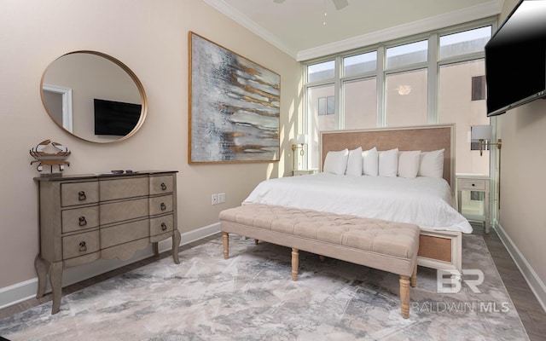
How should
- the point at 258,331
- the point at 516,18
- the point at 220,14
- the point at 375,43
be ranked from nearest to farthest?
the point at 258,331 < the point at 516,18 < the point at 220,14 < the point at 375,43

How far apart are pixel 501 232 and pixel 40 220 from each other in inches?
180

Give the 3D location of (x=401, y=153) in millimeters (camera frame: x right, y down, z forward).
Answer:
(1877, -256, 3732)

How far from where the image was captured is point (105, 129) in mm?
2188

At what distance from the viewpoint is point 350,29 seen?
4.09 meters

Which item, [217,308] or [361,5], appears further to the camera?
[361,5]

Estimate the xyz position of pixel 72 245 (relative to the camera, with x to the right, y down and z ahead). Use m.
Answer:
(-1.31, 0.49, 1.67)

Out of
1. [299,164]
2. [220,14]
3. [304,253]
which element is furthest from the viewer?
[299,164]

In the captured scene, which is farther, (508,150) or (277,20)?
(277,20)

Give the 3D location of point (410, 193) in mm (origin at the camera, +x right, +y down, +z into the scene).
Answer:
(1129, 192, 2092)

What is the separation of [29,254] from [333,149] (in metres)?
4.21

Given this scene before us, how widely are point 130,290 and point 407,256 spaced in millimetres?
1933

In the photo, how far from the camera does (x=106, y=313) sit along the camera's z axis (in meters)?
1.61

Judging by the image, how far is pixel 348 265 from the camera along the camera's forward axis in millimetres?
2275

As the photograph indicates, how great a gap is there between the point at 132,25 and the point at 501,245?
14.3ft

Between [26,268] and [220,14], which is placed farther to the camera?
[220,14]

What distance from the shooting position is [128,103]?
2.35 meters

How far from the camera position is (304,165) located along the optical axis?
5.32 metres

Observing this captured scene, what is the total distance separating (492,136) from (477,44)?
4.56ft

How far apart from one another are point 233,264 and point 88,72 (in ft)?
6.64

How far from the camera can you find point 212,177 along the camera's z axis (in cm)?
327

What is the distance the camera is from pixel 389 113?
14.4ft

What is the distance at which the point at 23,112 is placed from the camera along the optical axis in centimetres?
174
